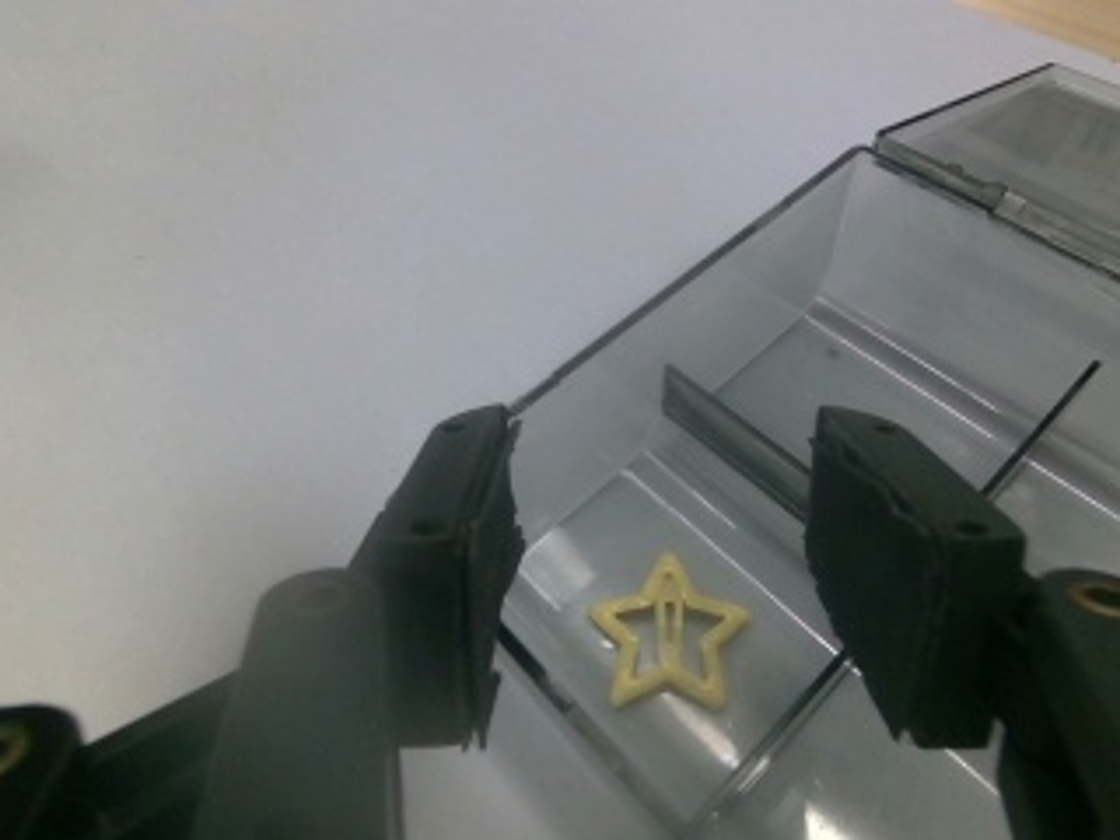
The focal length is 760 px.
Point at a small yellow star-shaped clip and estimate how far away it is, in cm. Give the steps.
Pixel: (663, 596)
Opposite edges: (599, 628), (736, 633)
Size in pixels = sqrt((736 - 599)^2 + (633 - 628)^2) = 137 px
True size ≈ 2.6 cm
Distance = focal length * true size / size in pixels = 760 * 2.6 / 137 = 14.4 cm
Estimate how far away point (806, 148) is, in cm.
22.7
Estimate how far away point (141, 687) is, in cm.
14.7
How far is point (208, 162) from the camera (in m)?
0.246
